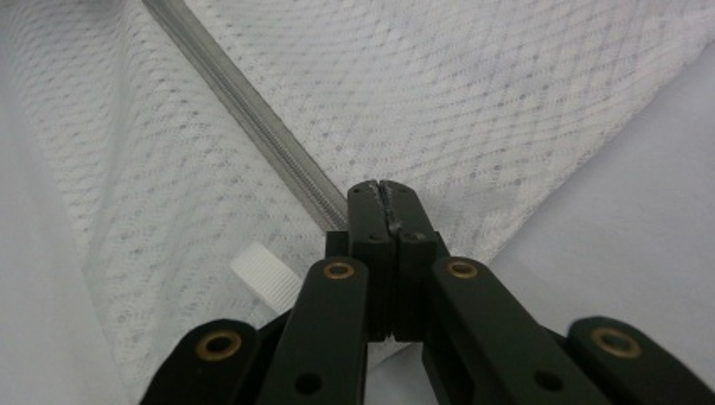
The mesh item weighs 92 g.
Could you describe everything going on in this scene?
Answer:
A black gripper with brass-coloured rings at its joints reaches in from the bottom, its two fingers together at the end of a grey zipper. The zipper runs across a white mesh fabric item, with a small white ribbed tab beside the gripper. Everything lies on a plain, pale surface.
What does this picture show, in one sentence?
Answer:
It shows a black gripper with its fingers closed at the end of a grey zipper on a white mesh item.
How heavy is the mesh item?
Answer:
92 g
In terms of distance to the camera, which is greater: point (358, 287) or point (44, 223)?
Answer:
point (44, 223)
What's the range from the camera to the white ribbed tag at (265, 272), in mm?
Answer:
95
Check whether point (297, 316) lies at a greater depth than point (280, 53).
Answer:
no
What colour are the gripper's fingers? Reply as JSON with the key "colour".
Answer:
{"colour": "black"}
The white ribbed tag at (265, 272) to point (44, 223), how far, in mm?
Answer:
106
